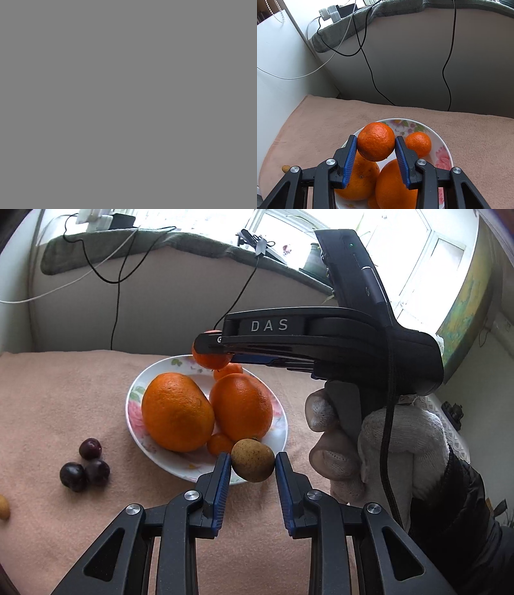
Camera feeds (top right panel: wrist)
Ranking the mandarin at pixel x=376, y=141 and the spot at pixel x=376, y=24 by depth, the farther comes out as the spot at pixel x=376, y=24.
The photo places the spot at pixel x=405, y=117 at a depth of 230 millimetres.
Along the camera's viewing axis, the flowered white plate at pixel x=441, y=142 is 146 millimetres out.
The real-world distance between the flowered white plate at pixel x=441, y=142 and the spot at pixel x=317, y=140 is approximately 270 millimetres.
